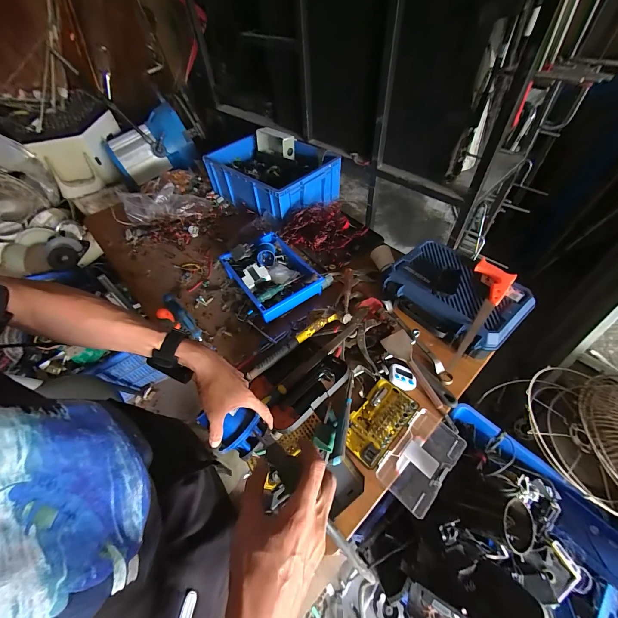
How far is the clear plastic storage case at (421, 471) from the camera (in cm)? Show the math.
Edge pixels: (452, 421), (395, 498)
True size ≈ 20.6 cm
Size in the image = √((452 - 395)² + (498 - 421)²) = 96 px
Focal length ≈ 280 px
Depth = focal length × true size / size in the image = 280 × 20.6 / 96 = 60.1 cm
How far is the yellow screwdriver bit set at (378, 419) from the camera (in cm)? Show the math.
Edge pixels: (403, 391), (354, 455)
True size ≈ 18.5 cm
Size in the image = √((403 - 354)² + (455 - 391)²) = 81 px
Depth = focal length × true size / size in the image = 280 × 18.5 / 81 = 64.0 cm
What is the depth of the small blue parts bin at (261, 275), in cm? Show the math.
Edge pixels: (243, 244), (294, 308)
True size ≈ 26.6 cm
Size in the image = √((294 - 243)² + (308 - 244)²) = 82 px
Depth = focal length × true size / size in the image = 280 × 26.6 / 82 = 90.8 cm
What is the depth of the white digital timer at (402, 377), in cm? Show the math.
Edge pixels: (402, 365), (402, 390)
True size ≈ 6.4 cm
Size in the image = 390 - 365 = 25 px
Depth = focal length × true size / size in the image = 280 × 6.4 / 25 = 71.7 cm
